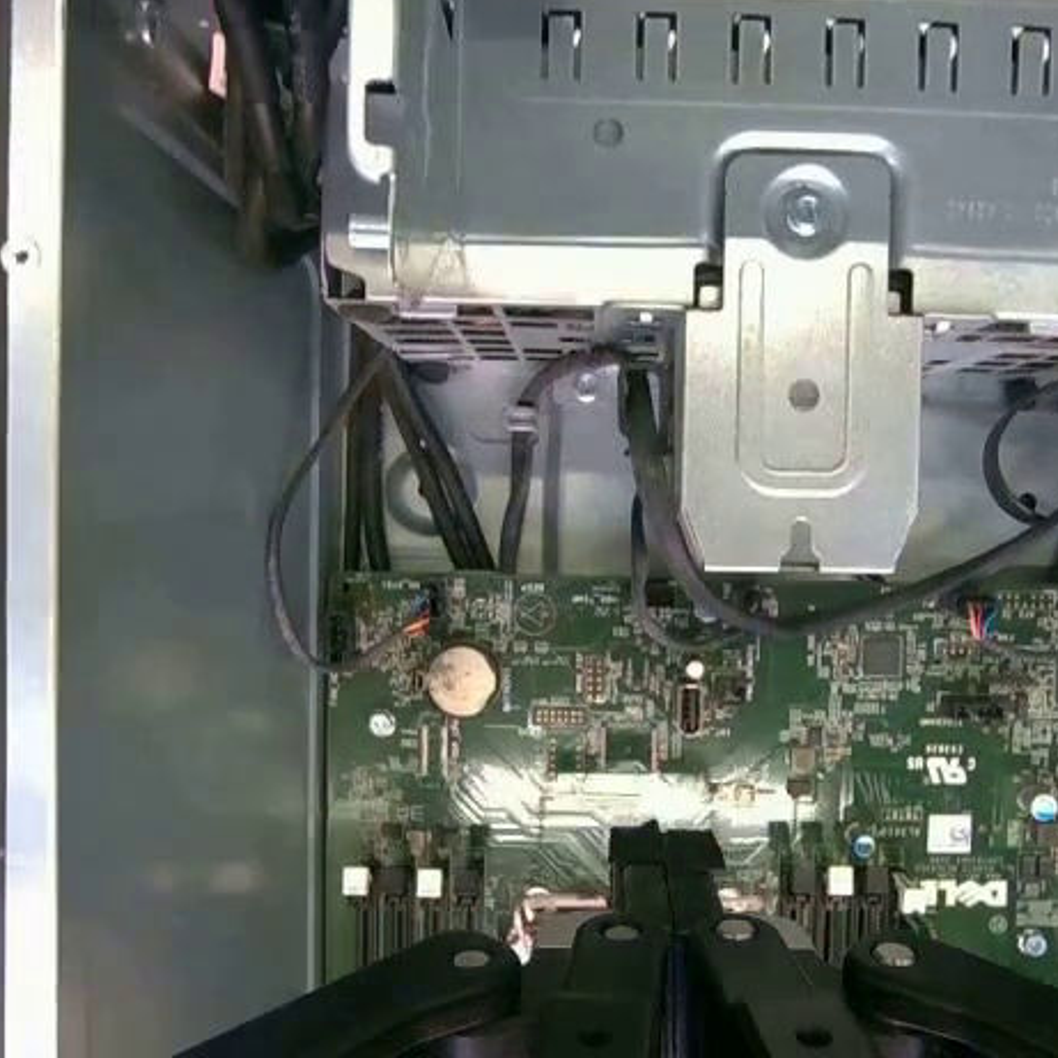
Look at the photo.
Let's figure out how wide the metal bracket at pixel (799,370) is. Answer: around 4.9 cm
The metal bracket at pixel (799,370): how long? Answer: around 8.4 cm
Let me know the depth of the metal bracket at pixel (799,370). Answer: around 18.5 cm
